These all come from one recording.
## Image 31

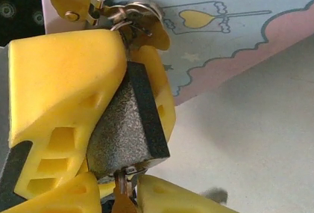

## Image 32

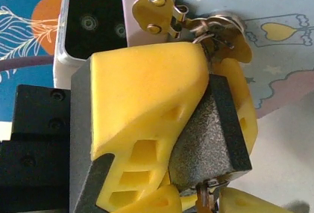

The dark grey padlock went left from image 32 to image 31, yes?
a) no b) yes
b)
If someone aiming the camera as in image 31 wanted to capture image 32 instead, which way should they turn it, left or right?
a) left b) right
a)
